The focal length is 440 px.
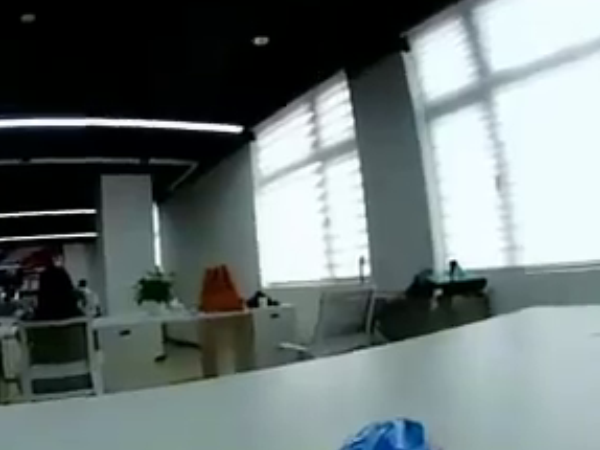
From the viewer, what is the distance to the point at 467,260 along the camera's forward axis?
2953mm

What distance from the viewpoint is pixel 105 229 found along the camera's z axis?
5.27 metres

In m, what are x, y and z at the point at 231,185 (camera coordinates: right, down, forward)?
(-0.944, -0.552, 6.071)

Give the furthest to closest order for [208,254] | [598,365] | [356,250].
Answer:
[208,254] > [356,250] > [598,365]

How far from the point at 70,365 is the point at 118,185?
3.49 meters

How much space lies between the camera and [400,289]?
136.96 inches

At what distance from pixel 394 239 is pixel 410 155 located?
0.69 m

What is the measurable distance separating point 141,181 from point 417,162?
3.82 meters

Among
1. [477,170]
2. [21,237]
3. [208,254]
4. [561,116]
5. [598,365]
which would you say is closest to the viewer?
[598,365]

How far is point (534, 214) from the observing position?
247.4 cm

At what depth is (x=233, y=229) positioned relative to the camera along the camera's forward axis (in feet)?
19.54

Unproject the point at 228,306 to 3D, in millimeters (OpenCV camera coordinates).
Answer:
(-631, 725, 3875)

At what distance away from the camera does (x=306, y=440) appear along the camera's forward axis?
55.4cm

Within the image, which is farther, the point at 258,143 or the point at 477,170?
the point at 258,143

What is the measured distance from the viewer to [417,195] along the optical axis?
3.37 m

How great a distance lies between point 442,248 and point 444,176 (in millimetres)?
523

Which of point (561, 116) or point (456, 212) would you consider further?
point (456, 212)

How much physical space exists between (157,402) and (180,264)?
18.575 feet

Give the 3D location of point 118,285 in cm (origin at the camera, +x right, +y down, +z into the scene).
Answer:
(-226.8, 73.9, 519.0)

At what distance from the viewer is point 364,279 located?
12.819 feet

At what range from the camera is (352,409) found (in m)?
0.69

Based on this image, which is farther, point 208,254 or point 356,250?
point 208,254

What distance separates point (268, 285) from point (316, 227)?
1.22m
